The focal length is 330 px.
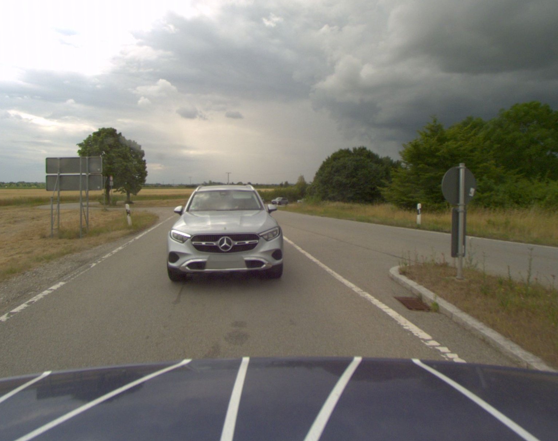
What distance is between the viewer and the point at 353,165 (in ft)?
130

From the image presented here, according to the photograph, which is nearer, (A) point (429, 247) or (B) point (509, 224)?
(A) point (429, 247)

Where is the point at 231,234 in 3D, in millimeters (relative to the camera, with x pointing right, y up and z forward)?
(-764, -199, 5119)

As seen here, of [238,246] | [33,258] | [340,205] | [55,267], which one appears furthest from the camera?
[340,205]

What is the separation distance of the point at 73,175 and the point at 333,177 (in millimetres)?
32654

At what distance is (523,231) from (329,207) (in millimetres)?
19624

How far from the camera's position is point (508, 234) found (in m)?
13.0

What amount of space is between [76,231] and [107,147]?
71.9ft

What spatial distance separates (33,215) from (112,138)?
1580 cm

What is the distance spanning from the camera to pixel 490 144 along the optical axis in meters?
25.7

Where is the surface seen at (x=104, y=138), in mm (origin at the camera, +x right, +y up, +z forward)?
(-17828, 8336, 31418)

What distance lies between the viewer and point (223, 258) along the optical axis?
4775mm

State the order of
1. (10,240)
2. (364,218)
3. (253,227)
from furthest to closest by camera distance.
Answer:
1. (364,218)
2. (10,240)
3. (253,227)

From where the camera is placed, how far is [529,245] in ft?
35.8

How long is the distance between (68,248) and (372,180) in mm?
34804

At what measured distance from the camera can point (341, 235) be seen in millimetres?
12166

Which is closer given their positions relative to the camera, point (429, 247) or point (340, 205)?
point (429, 247)

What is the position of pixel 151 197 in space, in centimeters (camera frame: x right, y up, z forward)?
(-2162, 388, 5354)

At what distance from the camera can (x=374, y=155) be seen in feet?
160

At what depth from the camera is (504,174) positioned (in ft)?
82.6

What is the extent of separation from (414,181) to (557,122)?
384 inches

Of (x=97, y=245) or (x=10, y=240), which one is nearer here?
(x=97, y=245)

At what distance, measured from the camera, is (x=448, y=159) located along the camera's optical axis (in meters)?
22.3
